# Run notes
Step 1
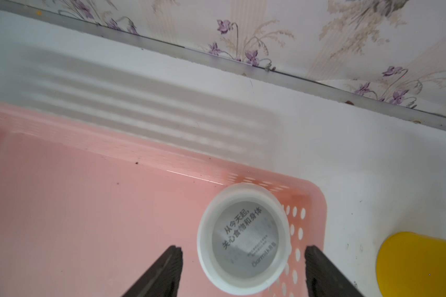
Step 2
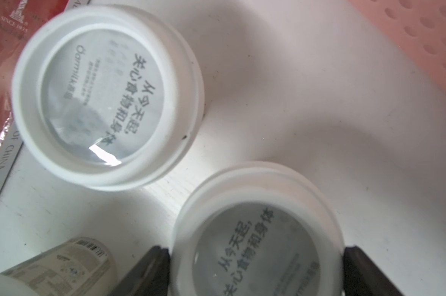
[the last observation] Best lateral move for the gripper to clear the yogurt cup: right.
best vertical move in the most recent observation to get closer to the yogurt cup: up
